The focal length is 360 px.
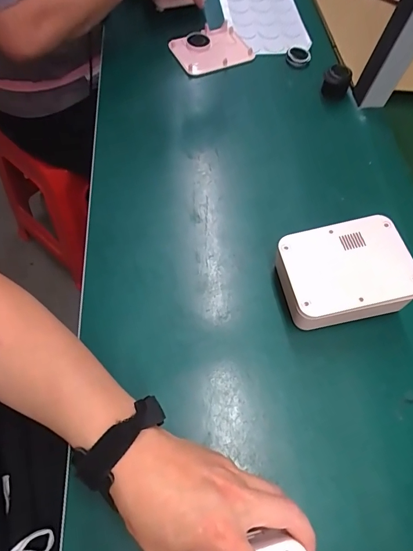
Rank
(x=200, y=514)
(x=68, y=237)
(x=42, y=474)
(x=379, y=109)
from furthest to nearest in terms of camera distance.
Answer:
(x=68, y=237) > (x=379, y=109) > (x=42, y=474) > (x=200, y=514)

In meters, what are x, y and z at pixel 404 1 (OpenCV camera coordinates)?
(0.243, -0.336, 0.446)

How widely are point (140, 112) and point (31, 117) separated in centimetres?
25.8

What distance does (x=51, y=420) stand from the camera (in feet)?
0.91

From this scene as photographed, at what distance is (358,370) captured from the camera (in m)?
0.38

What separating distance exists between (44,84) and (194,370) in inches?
22.38

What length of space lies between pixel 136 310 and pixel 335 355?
0.22m

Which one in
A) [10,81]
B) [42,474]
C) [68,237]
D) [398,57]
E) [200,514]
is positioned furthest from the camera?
[68,237]

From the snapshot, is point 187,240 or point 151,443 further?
point 187,240

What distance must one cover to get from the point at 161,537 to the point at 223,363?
16.8 cm

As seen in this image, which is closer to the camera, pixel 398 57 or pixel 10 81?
pixel 398 57

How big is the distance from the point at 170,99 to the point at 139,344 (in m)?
0.38

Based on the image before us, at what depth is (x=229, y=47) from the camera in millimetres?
612

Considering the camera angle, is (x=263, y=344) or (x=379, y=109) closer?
(x=263, y=344)

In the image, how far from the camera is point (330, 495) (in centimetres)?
33.2

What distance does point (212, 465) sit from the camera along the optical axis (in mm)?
276

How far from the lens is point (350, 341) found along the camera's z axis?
393 mm

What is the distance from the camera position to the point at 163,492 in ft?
0.82

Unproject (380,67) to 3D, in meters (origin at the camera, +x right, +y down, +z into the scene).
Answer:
(0.245, -0.293, 0.511)

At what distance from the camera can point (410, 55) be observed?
494mm

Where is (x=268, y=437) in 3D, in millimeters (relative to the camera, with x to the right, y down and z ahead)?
(60, 156, 349)

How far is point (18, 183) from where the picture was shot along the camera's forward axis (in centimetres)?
109.8

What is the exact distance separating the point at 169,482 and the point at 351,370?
8.79 inches
